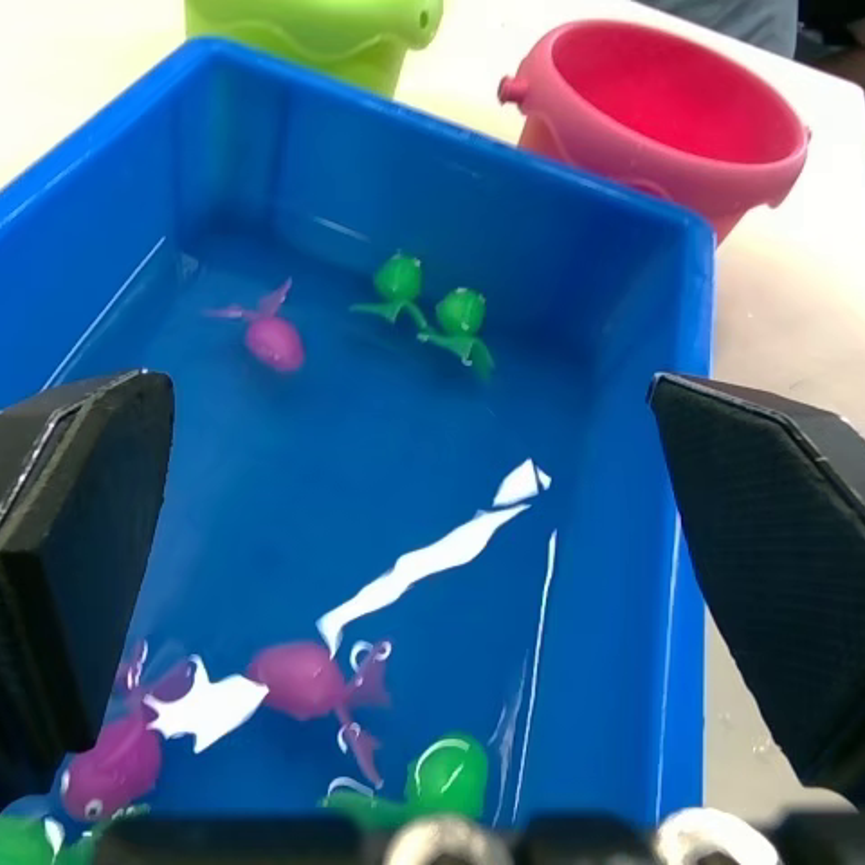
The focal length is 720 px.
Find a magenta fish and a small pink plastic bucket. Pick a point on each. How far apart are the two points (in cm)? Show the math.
Magenta fish: pixel (273, 341), depth ≈ 24.8 cm
Small pink plastic bucket: pixel (633, 103), depth ≈ 32.2 cm
Difference across the image ≈ 19.3 cm
Depth difference = 32.2 - 24.8 = 7.4 cm
Straight-line distance = √(difference across the image² + depth difference²) = √(19.3² + 7.4²) = 20.7 cm
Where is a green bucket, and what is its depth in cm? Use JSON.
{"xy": [354, 40], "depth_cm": 27.0}
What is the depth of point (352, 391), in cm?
25.5
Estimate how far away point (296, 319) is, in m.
0.27
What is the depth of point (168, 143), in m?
0.24
